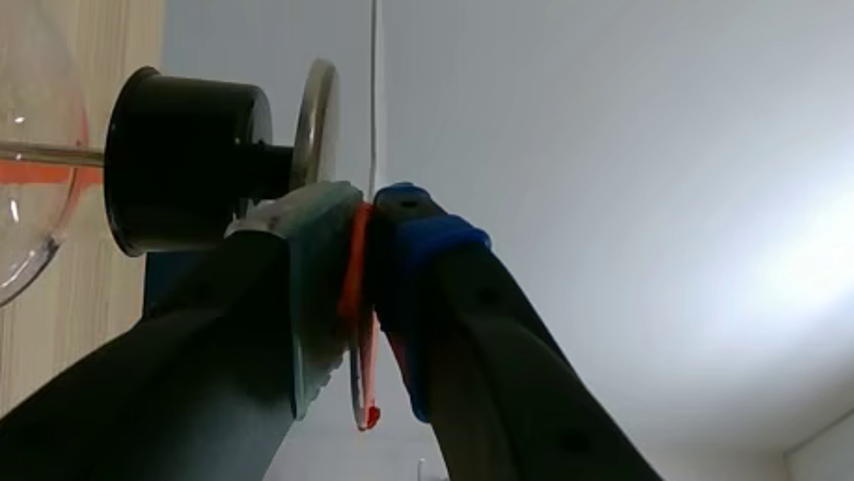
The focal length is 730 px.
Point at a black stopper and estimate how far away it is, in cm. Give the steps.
Pixel: (191, 189)
Endpoints: (105, 163), (291, 163)
Size in pixels = 291 - 105 = 186 px
Physical size: about 3.5 cm
Distance from the camera = focal length * physical size / size in pixels = 730 * 3.5 / 186 = 13.7 cm
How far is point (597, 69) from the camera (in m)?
1.288
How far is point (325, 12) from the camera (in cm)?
119.9
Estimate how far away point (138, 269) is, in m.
0.509
